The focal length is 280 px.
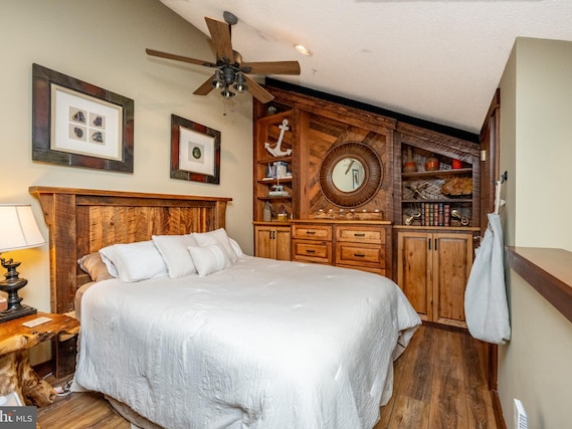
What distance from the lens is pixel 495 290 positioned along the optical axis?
1.51 meters

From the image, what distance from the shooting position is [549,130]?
4.18 feet

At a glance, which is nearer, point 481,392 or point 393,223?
point 481,392

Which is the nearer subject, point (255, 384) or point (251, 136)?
point (255, 384)

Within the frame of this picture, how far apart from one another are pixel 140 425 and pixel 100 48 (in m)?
2.78

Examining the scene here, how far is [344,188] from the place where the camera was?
3.65m

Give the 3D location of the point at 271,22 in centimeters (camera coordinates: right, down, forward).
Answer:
(-11, -156, 228)

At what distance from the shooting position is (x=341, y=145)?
3646 millimetres

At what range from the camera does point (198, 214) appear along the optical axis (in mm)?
3176

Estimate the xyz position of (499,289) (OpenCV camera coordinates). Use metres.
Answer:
(1.15, 0.41, 1.50)

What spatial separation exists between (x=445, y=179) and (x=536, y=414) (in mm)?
2619

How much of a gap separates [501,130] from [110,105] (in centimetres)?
293

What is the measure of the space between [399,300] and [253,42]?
279 cm

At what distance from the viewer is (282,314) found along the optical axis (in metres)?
1.36

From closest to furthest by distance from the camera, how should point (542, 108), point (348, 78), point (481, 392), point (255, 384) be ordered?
point (255, 384) → point (542, 108) → point (481, 392) → point (348, 78)

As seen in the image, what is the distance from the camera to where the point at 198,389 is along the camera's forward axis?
125 centimetres

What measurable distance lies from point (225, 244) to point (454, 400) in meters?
2.15

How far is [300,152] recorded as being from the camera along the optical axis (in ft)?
12.2

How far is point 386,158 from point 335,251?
4.18ft

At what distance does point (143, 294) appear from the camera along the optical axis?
1703mm

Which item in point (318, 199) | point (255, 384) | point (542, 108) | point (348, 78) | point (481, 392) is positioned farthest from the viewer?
point (318, 199)

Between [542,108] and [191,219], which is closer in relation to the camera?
[542,108]

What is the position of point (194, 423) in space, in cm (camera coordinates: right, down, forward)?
(-40, 93, 124)
